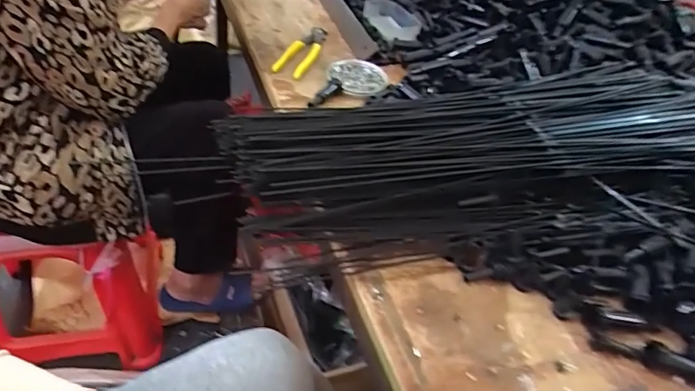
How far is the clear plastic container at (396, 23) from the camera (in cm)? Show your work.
Opposite edges: (364, 3), (416, 39)
Actual size parallel to the image plane ≈ 11.8 cm
Size in the image = √((416 - 364)² + (39 - 3)²) = 63 px
Focal length ≈ 460 px
Distance = focal length × actual size / size in the image = 460 × 11.8 / 63 = 86.2 cm
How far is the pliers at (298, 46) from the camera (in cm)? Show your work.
Opposite edges: (315, 27), (275, 73)
Actual size parallel to the image plane ≈ 10.1 cm
Size in the image = √((315 - 275)² + (73 - 27)²) = 61 px
Distance = focal length × actual size / size in the image = 460 × 10.1 / 61 = 76.2 cm
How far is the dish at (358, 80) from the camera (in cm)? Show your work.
Opposite edges: (327, 71), (389, 83)
Actual size parallel to the image plane ≈ 9.8 cm
Size in the image = √((389 - 327)² + (83 - 71)²) = 63 px
Distance = focal length × actual size / size in the image = 460 × 9.8 / 63 = 71.6 cm
